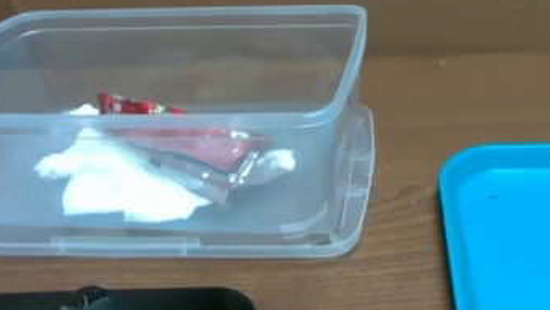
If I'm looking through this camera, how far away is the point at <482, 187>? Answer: 36.9 cm
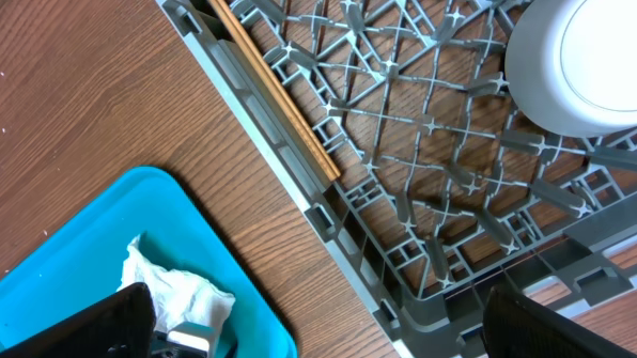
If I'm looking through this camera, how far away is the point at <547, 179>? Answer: 31.9 cm
